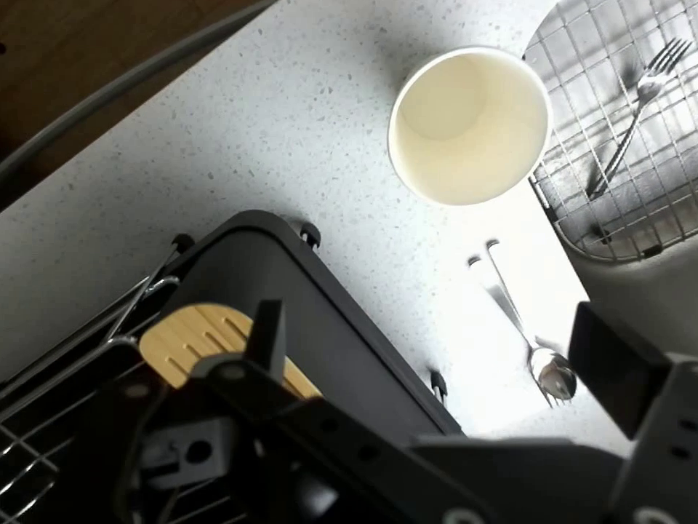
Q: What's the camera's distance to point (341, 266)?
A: roughly 45.8 centimeters
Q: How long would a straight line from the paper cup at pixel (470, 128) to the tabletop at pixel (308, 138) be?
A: roughly 12.0 centimeters
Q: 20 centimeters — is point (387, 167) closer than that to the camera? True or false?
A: false
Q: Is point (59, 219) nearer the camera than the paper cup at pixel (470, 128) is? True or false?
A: false
